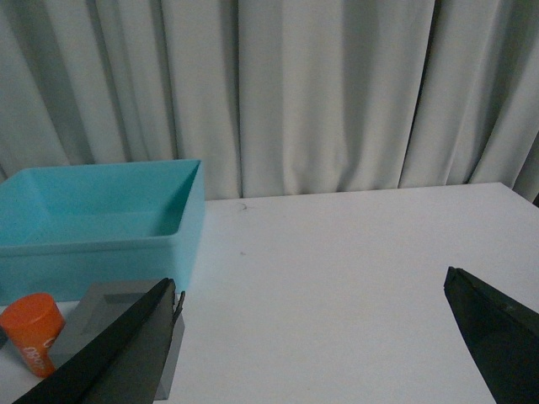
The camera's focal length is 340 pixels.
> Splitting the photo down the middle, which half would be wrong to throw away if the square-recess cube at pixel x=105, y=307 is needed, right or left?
left
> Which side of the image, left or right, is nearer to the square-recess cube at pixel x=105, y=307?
left
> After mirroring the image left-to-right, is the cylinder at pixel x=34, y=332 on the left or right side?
right
